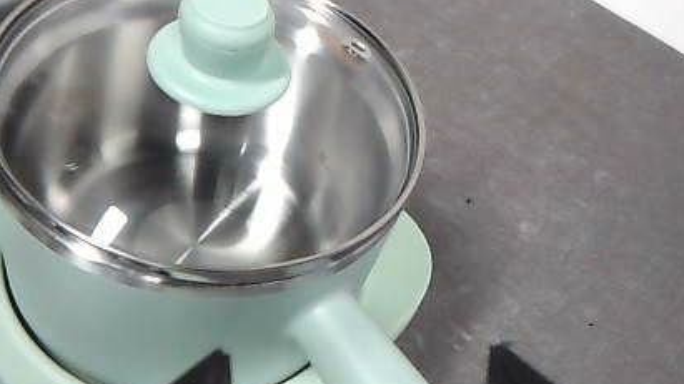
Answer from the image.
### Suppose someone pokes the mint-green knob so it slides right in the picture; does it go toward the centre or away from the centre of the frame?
toward the centre

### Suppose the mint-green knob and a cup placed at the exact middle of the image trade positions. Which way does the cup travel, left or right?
left

